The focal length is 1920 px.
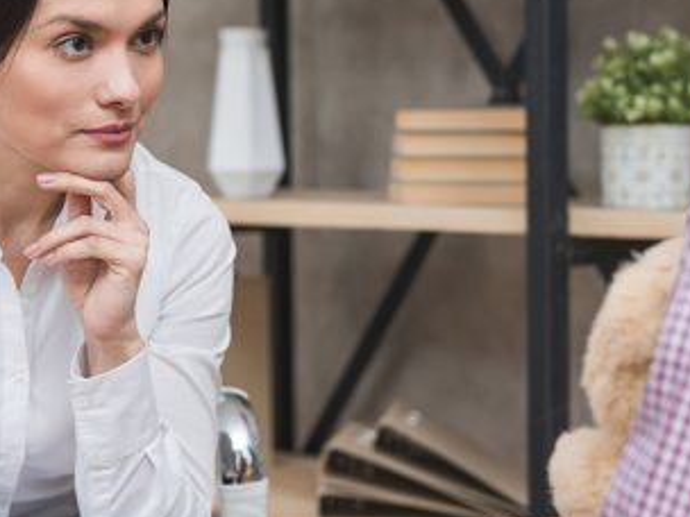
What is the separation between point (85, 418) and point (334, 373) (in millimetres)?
1610

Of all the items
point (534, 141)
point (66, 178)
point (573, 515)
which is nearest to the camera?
point (573, 515)

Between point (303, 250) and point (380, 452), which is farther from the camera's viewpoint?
point (303, 250)

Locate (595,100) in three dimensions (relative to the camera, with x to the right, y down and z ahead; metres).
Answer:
(0.30, -0.19, 2.28)

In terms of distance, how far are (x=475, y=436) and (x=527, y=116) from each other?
30.4 inches

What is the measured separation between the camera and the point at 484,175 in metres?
2.41

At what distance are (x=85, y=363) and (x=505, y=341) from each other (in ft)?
4.37

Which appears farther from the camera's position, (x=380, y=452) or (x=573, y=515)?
(x=380, y=452)

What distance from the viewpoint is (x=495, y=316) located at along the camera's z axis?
284cm

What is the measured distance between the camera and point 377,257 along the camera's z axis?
3035mm

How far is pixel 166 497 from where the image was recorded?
1.58m

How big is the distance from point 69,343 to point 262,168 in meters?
1.16

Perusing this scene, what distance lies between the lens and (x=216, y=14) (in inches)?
130

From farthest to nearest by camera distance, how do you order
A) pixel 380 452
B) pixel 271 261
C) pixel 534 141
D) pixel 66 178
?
pixel 271 261 > pixel 380 452 > pixel 534 141 > pixel 66 178

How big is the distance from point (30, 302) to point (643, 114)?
0.89m

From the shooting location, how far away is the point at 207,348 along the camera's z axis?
66.5 inches

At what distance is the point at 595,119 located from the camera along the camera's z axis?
2.30 m

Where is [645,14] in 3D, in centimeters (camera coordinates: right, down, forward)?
(41, -33, 259)

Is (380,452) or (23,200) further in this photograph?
(380,452)

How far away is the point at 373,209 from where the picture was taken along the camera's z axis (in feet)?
8.26

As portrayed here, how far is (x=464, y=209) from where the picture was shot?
2390 mm

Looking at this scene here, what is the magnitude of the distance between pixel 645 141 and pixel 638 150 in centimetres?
1

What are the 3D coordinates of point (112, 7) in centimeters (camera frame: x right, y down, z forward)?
(-18, -20, 150)
